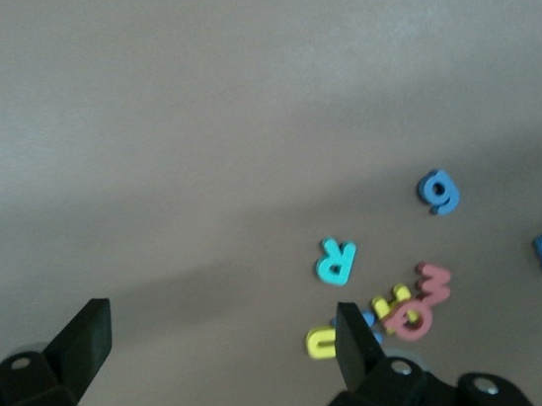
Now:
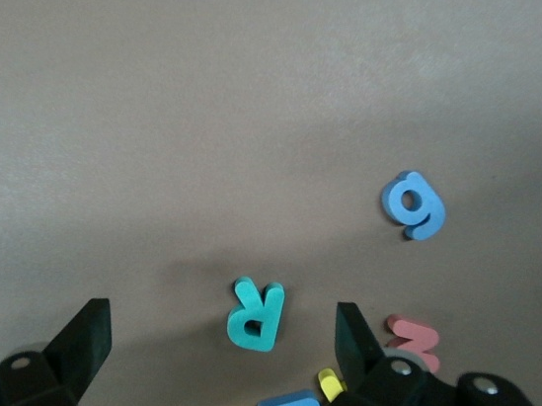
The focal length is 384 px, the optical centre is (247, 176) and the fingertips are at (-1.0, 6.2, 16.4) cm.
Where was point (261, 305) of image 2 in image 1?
[340, 255]
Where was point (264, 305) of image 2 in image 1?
[342, 255]
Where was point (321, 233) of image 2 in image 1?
[378, 209]
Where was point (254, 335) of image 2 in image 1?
[335, 274]
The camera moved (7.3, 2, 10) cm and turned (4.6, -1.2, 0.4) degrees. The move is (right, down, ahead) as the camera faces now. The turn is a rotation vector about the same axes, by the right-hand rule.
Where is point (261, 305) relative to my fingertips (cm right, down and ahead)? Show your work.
Same point in image 1: (340, 255)
Lens distortion: small
With the camera's turn undone = (340, 255) rotated by (-4.6, 1.2, -0.4) degrees = (351, 288)
Disparity in x = 351 − 261 = 90 px
Pixels from centre = 351 − 247 = 104 px
Depth = (focal length × move right − pixels from centre × move ahead) ÷ disparity = (384 × 7.3 − 104 × 10) ÷ 90 = (2803.2 − 1040) ÷ 90 = 1763.2 ÷ 90 = 19.6 cm
Right of the camera = (x − centre x) × depth ÷ focal length = (261 − 247) × 19.6 ÷ 384 = 0.7 cm
Down from the camera = (y − centre y) × depth ÷ focal length = (305 − 176) × 19.6 ÷ 384 = 6.6 cm
From the fingertips = (right, down, depth) − fingertips = (0.7, 6.6, 19.6) − (-1.0, 6.2, 16.4) = (1.7, 0.4, 3.2) cm
Between the fingers? no
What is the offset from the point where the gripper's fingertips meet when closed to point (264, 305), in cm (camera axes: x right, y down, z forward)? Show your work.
Same point in image 1: (342, 255)
Lens distortion: small
With the camera's turn undone = (342, 255) rotated by (-4.6, 1.2, -0.4) degrees = (353, 288)
Disparity in x = 353 − 264 = 89 px
Pixels from centre = 353 − 247 = 106 px
Depth = (focal length × move right − pixels from centre × move ahead) ÷ disparity = (384 × 7.3 − 106 × 10) ÷ 89 = (2803.2 − 1060) ÷ 89 = 1743.2 ÷ 89 = 19.6 cm
Right of the camera = (x − centre x) × depth ÷ focal length = (264 − 247) × 19.6 ÷ 384 = 0.9 cm
Down from the camera = (y − centre y) × depth ÷ focal length = (305 − 176) × 19.6 ÷ 384 = 6.6 cm
From the fingertips = (right, down, depth) − fingertips = (0.9, 6.6, 19.6) − (-1.0, 6.2, 16.4) = (1.9, 0.4, 3.2) cm
Between the fingers? no
